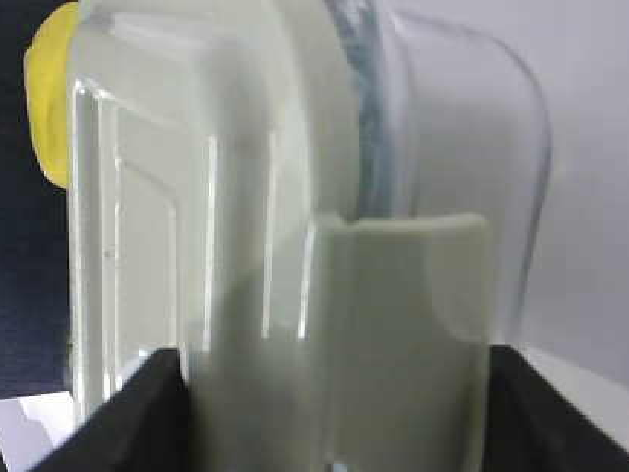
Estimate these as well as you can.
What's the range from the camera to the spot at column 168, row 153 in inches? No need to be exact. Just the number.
5
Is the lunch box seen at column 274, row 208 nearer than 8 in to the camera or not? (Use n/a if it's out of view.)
yep
